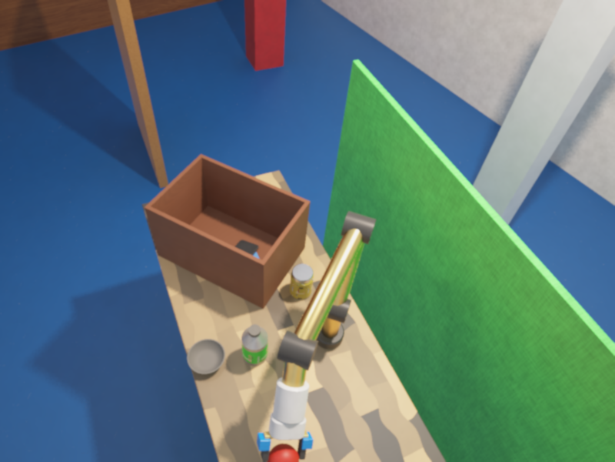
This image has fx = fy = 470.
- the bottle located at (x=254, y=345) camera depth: 3.8 feet.
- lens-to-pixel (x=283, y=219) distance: 4.7 feet.
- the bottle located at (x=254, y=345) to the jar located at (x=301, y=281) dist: 0.8 feet.
